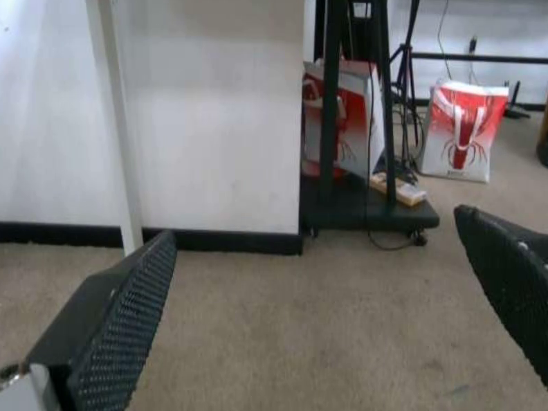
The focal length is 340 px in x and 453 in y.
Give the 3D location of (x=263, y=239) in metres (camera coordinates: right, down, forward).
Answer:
(-0.024, 0.071, 0.943)

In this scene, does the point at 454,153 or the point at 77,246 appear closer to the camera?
the point at 77,246

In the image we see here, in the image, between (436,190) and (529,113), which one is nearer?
(436,190)

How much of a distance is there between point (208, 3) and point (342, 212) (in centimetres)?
55.3

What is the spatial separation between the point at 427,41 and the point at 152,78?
256.7 centimetres

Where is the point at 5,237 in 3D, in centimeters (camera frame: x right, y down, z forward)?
(-75.7, 6.8, 98.2)

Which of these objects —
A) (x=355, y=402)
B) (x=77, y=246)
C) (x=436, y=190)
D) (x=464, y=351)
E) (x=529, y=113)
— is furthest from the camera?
(x=529, y=113)

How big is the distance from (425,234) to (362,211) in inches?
8.56

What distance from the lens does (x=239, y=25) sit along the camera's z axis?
0.79 meters

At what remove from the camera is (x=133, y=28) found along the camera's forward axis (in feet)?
2.61

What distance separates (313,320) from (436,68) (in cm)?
256.4

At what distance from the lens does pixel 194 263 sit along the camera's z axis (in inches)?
35.88

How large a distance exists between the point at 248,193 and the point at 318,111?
1.012 ft

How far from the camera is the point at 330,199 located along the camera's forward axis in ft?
3.44

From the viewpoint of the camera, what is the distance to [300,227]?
3.304ft

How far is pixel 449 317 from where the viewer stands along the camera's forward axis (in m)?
0.76

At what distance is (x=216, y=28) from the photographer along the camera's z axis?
31.04 inches

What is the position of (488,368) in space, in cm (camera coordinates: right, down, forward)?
(42.4, 24.1, 64.8)

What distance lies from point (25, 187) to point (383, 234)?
1.03 metres

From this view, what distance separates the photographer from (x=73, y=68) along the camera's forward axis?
835mm

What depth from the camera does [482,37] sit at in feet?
8.79

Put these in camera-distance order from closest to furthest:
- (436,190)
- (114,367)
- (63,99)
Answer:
(114,367)
(63,99)
(436,190)

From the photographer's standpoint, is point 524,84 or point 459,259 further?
point 524,84
